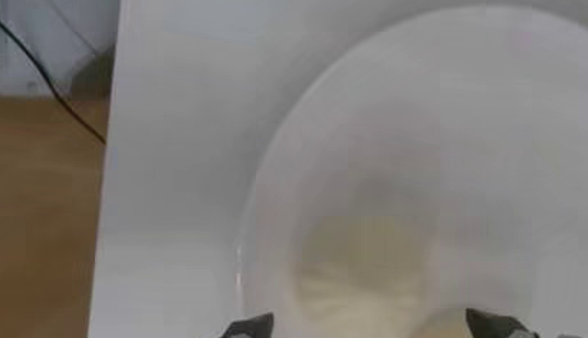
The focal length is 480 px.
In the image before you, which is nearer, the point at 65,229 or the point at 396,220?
the point at 396,220

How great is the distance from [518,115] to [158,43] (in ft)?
0.742

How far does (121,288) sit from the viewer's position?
0.974 feet

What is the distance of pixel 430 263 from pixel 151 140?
7.49 inches

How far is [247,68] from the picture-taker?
11.78 inches

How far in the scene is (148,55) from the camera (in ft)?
0.977

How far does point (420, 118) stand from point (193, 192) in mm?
147

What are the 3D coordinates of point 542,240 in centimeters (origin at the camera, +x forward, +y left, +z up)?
(30.1, -16.9, -4.8)

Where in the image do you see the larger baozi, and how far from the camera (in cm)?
(363,263), 29.6 cm

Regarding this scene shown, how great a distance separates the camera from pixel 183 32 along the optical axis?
29.8 centimetres

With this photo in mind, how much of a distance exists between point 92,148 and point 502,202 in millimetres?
923

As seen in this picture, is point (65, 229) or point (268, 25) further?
point (65, 229)

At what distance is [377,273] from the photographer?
0.297m

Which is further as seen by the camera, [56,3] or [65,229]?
[65,229]

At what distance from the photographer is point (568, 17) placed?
306 millimetres

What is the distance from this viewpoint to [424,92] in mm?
290

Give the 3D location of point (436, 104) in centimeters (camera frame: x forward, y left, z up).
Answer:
(29.1, -8.9, 4.0)

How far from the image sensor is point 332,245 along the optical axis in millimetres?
295
